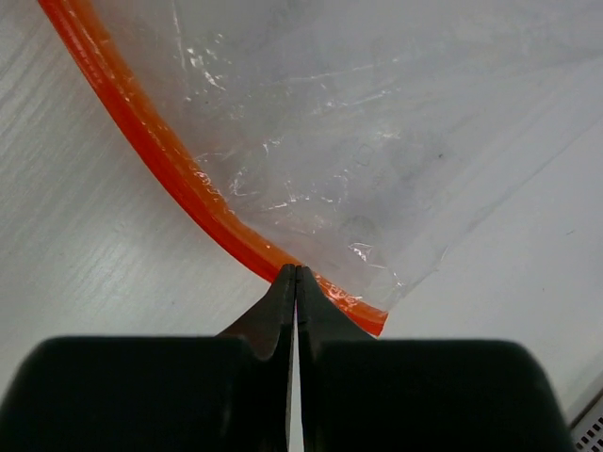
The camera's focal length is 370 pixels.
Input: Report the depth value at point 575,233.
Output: approx. 28.0cm
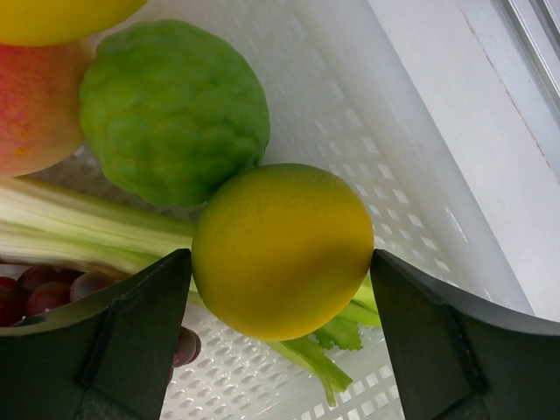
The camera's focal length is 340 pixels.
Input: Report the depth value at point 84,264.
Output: approx. 17.3cm
